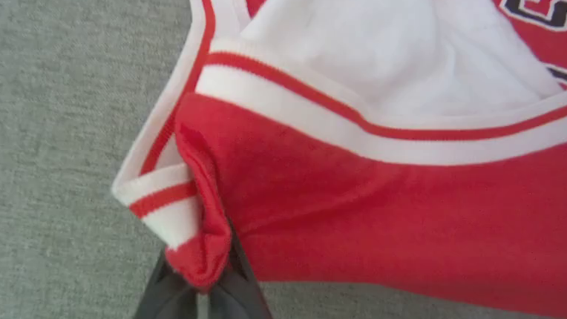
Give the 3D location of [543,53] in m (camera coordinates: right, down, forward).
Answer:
(0.108, -0.045, 0.173)

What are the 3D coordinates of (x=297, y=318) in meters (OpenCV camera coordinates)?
(0.005, 0.056, 0.131)

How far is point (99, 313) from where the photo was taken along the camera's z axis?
113 millimetres

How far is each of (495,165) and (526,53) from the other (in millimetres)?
53

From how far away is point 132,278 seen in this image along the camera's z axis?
118 mm

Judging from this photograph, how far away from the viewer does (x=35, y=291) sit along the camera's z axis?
10.9 cm

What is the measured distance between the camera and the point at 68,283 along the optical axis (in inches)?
4.40

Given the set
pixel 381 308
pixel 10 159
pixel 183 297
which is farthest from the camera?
pixel 381 308

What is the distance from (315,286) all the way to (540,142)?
0.331 feet

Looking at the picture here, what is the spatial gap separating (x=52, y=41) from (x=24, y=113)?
30 mm

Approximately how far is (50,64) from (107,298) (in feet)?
0.286

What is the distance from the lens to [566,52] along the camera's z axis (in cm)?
17.6

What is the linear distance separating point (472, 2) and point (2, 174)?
193 millimetres

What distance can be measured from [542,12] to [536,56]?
0.95 inches

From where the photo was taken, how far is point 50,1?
0.129 m

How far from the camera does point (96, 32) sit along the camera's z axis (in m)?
0.131

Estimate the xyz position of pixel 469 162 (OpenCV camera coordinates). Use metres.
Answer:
(0.064, 0.001, 0.142)

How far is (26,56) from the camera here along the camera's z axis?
122mm

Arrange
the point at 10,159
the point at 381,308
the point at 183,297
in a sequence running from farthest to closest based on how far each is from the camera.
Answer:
the point at 381,308 > the point at 10,159 > the point at 183,297

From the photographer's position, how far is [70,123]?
0.121m

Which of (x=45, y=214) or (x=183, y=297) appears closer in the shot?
(x=183, y=297)
